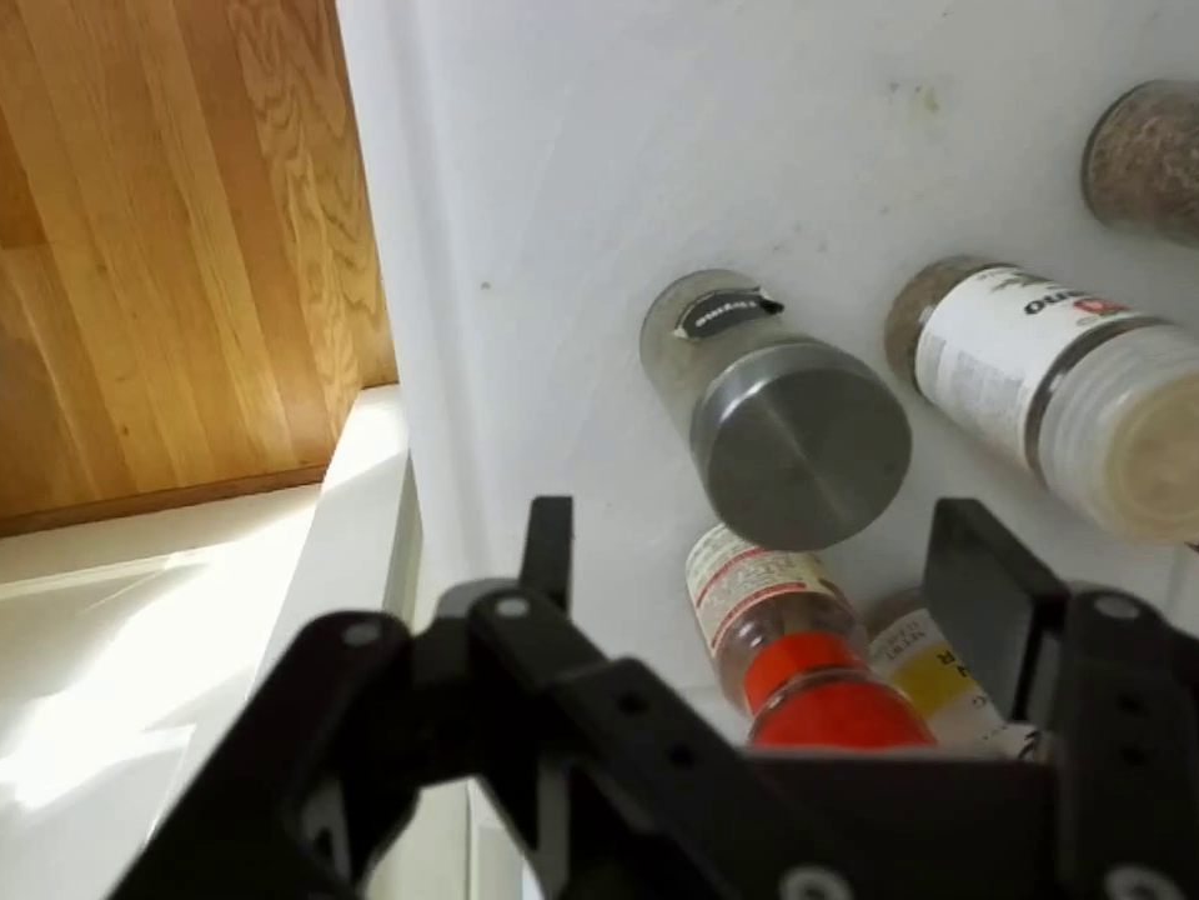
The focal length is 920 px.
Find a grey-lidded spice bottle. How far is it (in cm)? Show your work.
Position in the image: (768, 408)
Endpoints: (688, 446), (861, 360)
Size in pixels = √((861 − 688)² + (446 − 360)²) = 193 px
Physical size ≈ 4.0 cm
Depth = focal length × physical size ÷ size in pixels = 920 × 4.0 ÷ 193 = 19.1 cm
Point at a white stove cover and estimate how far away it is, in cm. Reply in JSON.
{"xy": [526, 375], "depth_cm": 27.7}
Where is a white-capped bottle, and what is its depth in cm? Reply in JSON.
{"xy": [1085, 386], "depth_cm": 19.6}
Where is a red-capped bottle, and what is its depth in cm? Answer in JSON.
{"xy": [838, 688], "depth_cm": 22.5}
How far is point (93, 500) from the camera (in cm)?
129.4
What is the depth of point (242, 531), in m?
1.199
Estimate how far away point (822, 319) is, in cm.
27.9
